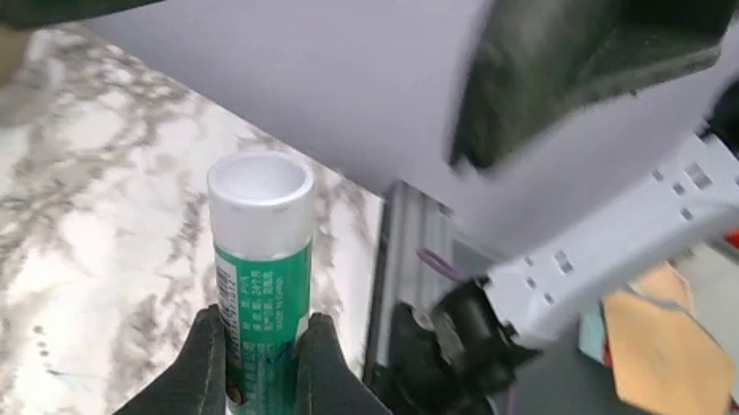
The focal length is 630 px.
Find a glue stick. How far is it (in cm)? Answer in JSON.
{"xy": [258, 190], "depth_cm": 11.1}
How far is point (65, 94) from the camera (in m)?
0.624
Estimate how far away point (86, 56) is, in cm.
67.6
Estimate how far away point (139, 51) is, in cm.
74.5
